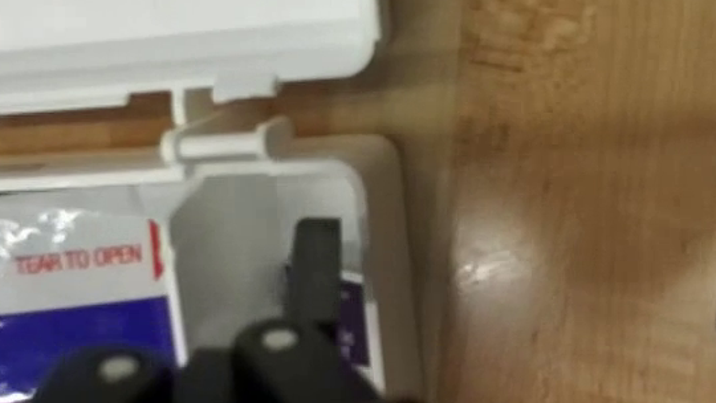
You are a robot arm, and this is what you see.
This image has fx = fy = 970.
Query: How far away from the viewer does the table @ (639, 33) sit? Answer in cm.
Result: 19.1 centimetres.
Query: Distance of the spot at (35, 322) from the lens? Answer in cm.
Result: 20.5 centimetres.
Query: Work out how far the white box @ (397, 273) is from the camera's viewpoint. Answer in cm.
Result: 20.9 centimetres.
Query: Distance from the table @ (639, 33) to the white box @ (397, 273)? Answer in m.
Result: 0.070 metres.
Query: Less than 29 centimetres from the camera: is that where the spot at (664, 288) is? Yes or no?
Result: Yes.
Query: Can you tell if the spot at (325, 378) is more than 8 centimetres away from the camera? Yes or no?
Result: Yes.
